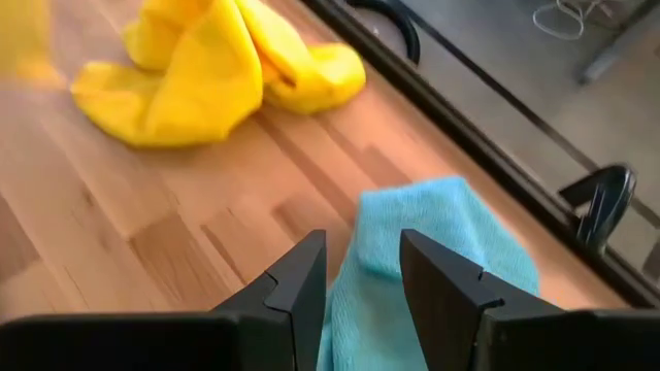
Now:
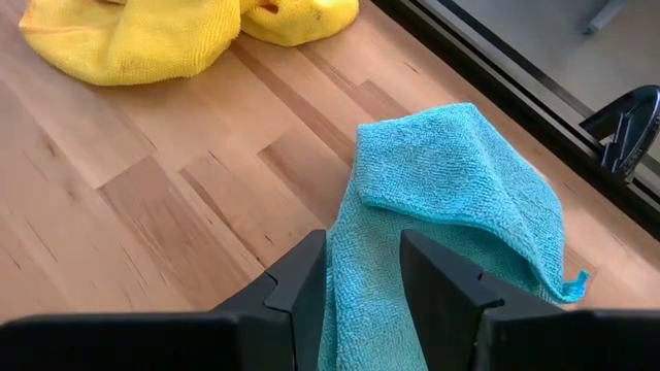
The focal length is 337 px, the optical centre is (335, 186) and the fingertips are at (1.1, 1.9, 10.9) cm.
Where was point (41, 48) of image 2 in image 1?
[89, 112]
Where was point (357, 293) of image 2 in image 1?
[352, 350]
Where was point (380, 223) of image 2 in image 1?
[376, 286]
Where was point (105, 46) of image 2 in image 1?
[144, 112]
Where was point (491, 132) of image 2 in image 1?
[477, 206]
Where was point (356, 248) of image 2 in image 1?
[353, 308]
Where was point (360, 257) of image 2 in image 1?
[356, 316]
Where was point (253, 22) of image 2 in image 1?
[272, 93]
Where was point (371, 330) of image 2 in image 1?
out of view
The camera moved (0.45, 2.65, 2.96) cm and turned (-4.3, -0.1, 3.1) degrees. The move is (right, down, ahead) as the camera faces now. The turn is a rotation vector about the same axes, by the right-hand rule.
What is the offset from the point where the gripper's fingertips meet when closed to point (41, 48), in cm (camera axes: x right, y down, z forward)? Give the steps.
Same point in image 1: (89, 112)
Lens distortion: small
Corrected for the turn = (89, 112) rotated by (4.3, 0.1, -3.1) degrees = (81, 99)
Parallax in y = 99 − 48 = 51 px
Pixels from centre = 99 − 186 = -87 px
Depth = (focal length × move down − pixels from centre × move ahead) ÷ parallax = (337 × 2.65 − (-87) × 2.96) ÷ 51 = (893.05 − (-257.52)) ÷ 51 = 1150.57 ÷ 51 = 22.6 cm
Right of the camera ≈ -20.0 cm
Down from the camera ≈ -9.3 cm
From the fingertips = (right, down, depth) − fingertips = (-20.0, -9.3, 22.6) − (1.1, 1.9, 10.9) = (-21.1, -11.2, 11.7) cm
Between the fingers? no
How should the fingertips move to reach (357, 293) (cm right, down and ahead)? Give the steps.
Same point in image 1: (352, 350)
Lens distortion: small
Corrected for the turn = (352, 350) rotated by (4.3, 0.1, -3.1) degrees = (360, 319)
Parallax in y = 319 − 293 = 26 px
Pixels from centre = 319 − 186 = 133 px
Depth = (focal length × move down − pixels from centre × move ahead) ÷ parallax = (337 × 2.65 − 133 × 2.96) ÷ 26 = (893.05 − 393.68) ÷ 26 = 499.37 ÷ 26 = 19.2 cm
Right of the camera = (x − centre x) × depth ÷ focal length = (357 − 335) × 19.2 ÷ 337 = 1.3 cm
Down from the camera = (y − centre y) × depth ÷ focal length = (293 − 186) × 19.2 ÷ 337 = 6.1 cm
From the fingertips = (right, down, depth) − fingertips = (1.3, 6.1, 19.2) − (1.1, 1.9, 10.9) = (0.2, 4.2, 8.3) cm
Between the fingers? no
